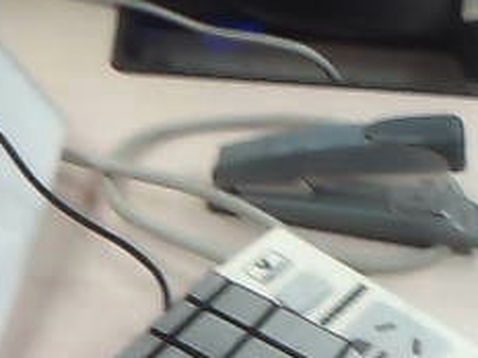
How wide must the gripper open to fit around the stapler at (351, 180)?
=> Approximately 5.2 cm
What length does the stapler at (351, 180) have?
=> Approximately 12.2 cm
